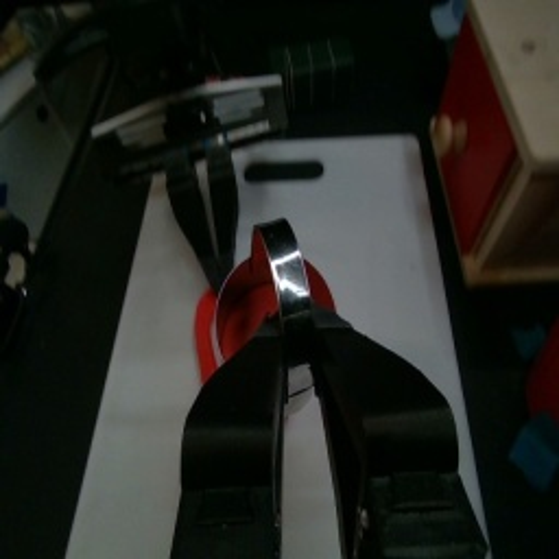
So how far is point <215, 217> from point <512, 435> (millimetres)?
236 millimetres
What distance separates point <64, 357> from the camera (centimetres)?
28.2 centimetres
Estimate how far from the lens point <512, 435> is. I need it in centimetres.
22.8 centimetres
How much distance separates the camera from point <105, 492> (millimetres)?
237 millimetres
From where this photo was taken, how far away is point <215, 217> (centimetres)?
25.6 centimetres
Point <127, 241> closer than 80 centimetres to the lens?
yep
